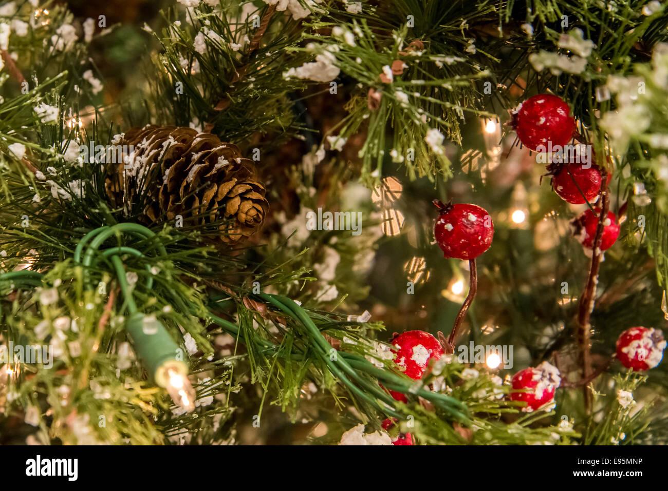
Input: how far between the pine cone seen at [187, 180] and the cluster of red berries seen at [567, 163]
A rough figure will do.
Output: about 107 mm
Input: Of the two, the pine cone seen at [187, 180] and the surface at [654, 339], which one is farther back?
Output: the surface at [654, 339]
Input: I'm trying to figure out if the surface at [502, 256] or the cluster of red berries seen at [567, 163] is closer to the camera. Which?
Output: the cluster of red berries seen at [567, 163]
